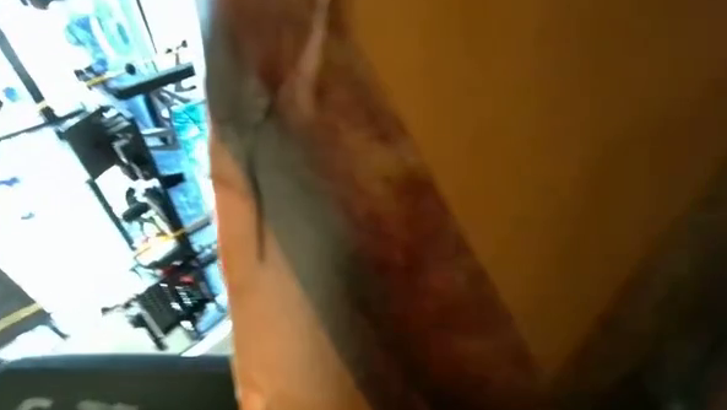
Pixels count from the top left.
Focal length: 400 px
1. Give an estimate of the distance between the surface at (153, 319) and the surface at (162, 244).
(1) 0.2 metres
(2) 1.5 metres
(3) 0.8 metres
(4) 0.4 metres
4
2. Give an estimate of the distance between the surface at (16, 32) and the surface at (162, 50).
(1) 0.9 metres
(2) 0.5 metres
(3) 0.2 metres
1
3. Give an estimate of the distance between the surface at (184, 321) and the surface at (59, 23).
(1) 2.2 metres
(2) 0.5 metres
(3) 1.0 metres
(4) 4.6 metres
1
4. Check whether the distance from the camera to the surface at (162, 244) is below 5 metres.
(1) No
(2) Yes
2
5. Under 2 metres from the camera, the surface at (59, 23)?
(1) No
(2) Yes
1
6. Estimate the distance between the camera and the surface at (25, 312).
(1) 2.8 metres
(2) 4.8 metres
1
7. Depth estimate for the surface at (153, 319), please.
(1) 2.3 metres
(2) 4.1 metres
1
